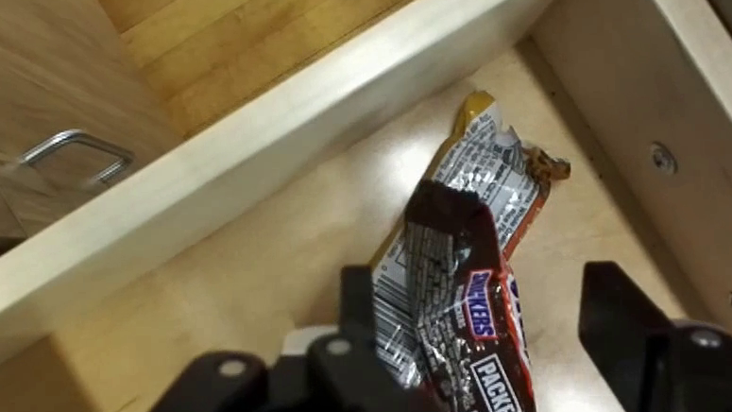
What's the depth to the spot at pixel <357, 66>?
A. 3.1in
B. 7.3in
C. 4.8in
B
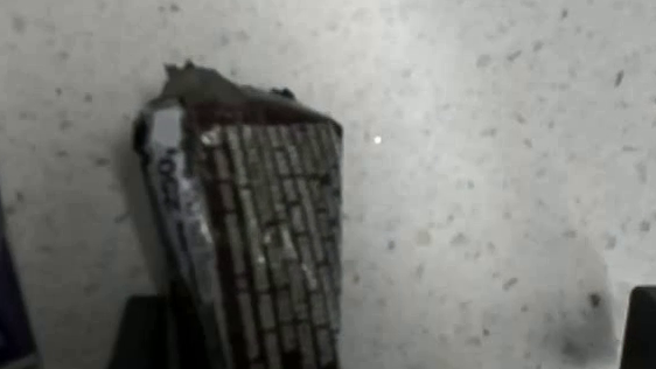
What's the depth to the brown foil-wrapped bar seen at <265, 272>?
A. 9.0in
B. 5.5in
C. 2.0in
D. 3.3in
B
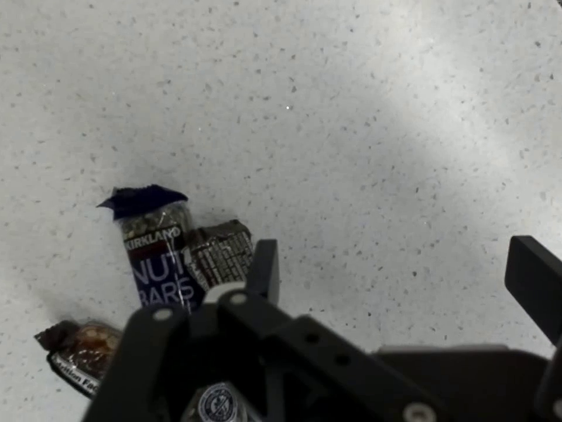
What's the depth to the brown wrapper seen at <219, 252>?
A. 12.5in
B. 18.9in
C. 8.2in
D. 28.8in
C
